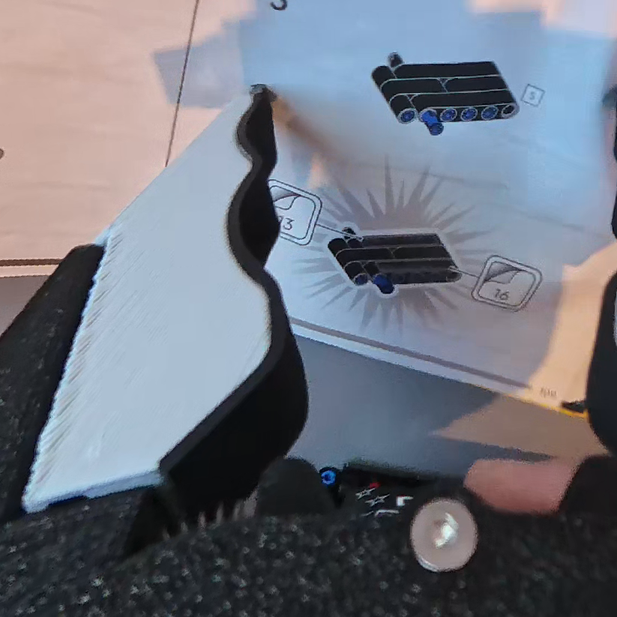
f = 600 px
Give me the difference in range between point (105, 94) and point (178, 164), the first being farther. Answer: Roughly 3.1cm.
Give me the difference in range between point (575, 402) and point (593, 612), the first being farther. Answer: Roughly 14.3cm.
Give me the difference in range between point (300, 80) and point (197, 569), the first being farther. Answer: Roughly 8.2cm.
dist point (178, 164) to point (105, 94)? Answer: Roughly 4.5cm.
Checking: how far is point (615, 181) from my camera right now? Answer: Roughly 14.3cm.
